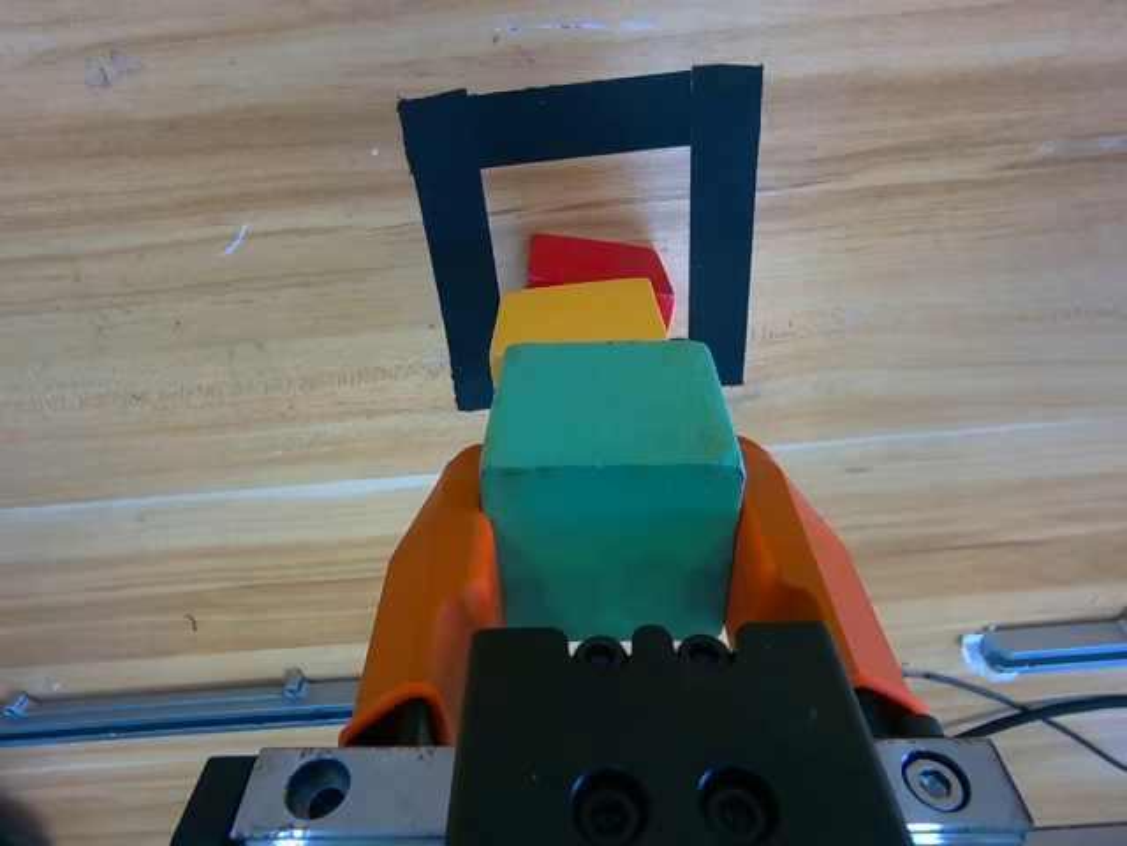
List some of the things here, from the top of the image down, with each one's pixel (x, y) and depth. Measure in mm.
black tape: [714, 110], 197 mm
red block: [552, 259], 205 mm
yellow block: [627, 309], 164 mm
metal rail: [1071, 644], 311 mm
metal rail: [296, 700], 322 mm

